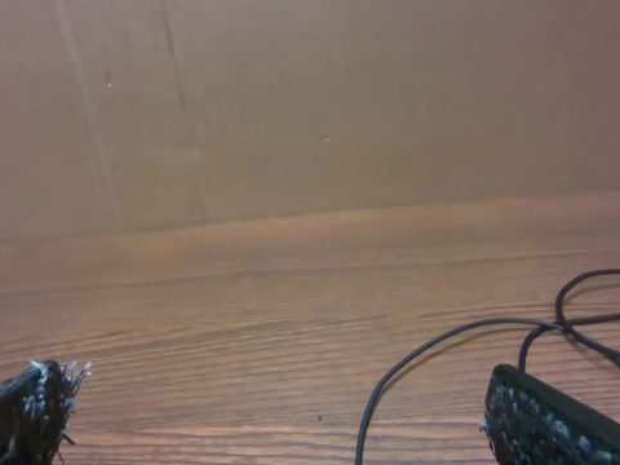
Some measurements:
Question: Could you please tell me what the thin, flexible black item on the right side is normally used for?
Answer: It looks like a cable, which is normally used to carry power or data between devices.

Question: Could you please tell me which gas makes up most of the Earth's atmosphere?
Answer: Nitrogen makes up most of the Earth's atmosphere.

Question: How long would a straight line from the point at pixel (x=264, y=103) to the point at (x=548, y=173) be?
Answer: Close to 41.6 cm.

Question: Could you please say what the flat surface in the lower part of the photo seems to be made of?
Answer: It seems to be made of wood, or of a material with a wood-grain finish.

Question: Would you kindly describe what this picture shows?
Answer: The picture shows a brown wood-grain surface in front of a plain brownish backdrop, with a black cord lying on the right and dark gripper fingers at the bottom corners.

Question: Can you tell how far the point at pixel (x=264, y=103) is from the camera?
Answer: Close to 57.3 cm.

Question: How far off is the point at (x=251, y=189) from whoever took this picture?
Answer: 62.6 cm.

